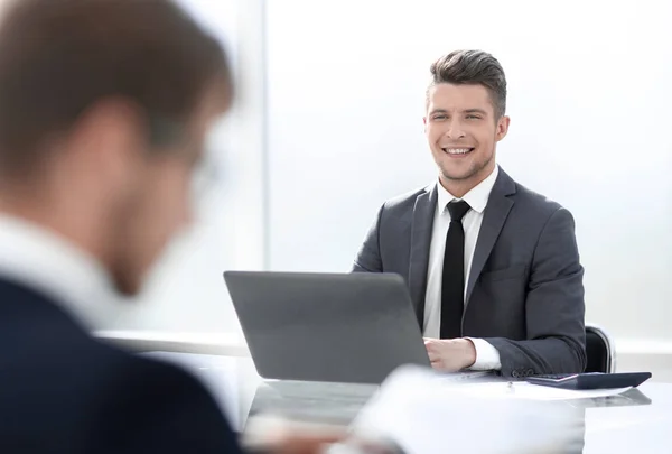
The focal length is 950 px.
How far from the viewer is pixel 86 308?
688mm

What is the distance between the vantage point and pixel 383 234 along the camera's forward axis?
3.18 metres

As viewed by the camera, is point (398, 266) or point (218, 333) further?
point (218, 333)

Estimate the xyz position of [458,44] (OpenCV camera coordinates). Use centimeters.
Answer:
(64, -95, 496)

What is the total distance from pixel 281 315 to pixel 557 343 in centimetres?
91

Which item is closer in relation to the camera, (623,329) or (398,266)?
(398,266)

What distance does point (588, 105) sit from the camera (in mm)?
4789

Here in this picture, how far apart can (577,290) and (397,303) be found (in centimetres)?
100

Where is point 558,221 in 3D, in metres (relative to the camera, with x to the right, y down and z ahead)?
(0.69, -0.02, 2.96)

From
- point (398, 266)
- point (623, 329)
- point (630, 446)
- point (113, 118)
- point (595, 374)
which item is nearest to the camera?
point (113, 118)

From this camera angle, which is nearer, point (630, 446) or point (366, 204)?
point (630, 446)

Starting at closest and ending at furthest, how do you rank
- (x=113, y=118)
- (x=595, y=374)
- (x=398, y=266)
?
(x=113, y=118) < (x=595, y=374) < (x=398, y=266)

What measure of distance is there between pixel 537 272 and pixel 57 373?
2.37 meters

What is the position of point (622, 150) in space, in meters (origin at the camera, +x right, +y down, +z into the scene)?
(1.43, -0.38, 4.76)

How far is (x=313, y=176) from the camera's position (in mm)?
5238

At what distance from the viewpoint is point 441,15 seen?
4.98m

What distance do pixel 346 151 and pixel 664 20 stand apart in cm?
175

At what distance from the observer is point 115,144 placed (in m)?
0.70

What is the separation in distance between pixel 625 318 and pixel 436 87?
2208 mm

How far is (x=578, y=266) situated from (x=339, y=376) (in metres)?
1.11

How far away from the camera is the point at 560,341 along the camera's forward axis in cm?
270

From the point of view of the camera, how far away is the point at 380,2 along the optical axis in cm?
508

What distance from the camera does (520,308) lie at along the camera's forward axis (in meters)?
2.89
